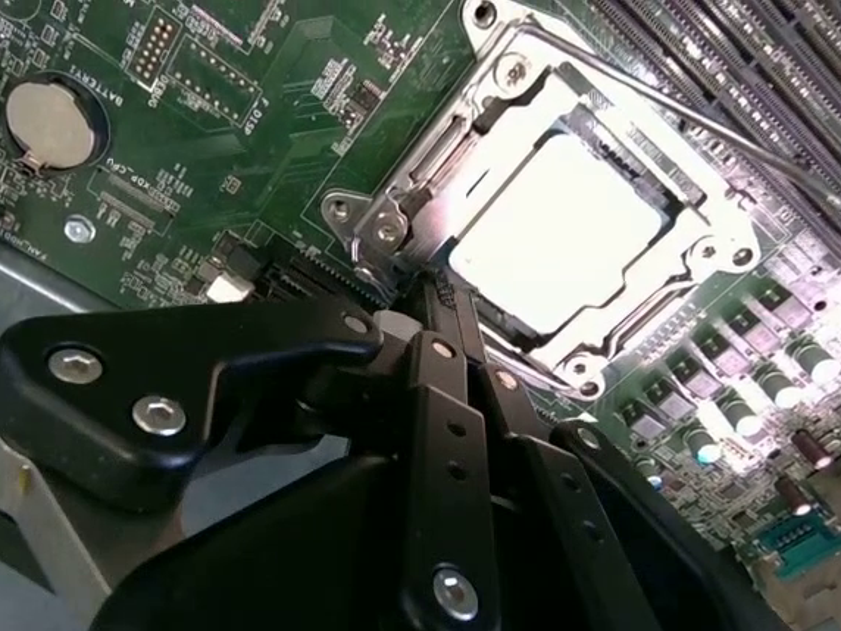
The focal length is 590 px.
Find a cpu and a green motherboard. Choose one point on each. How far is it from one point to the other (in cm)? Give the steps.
Cpu: pixel (559, 240), depth ~ 14.8 cm
Green motherboard: pixel (219, 133), depth ~ 14.3 cm
Gap in the image plane ~ 8.9 cm
Depth gap = 14.8 - 14.3 = 0.5 cm
Total distance = sqrt(gap in the image plane**2 + depth gap**2) = sqrt(8.9**2 + 0.5**2) = 8.9 cm
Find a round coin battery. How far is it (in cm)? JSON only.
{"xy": [49, 122], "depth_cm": 13.5}
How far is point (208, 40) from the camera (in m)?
0.132
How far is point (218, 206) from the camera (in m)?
0.152
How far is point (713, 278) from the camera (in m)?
0.162
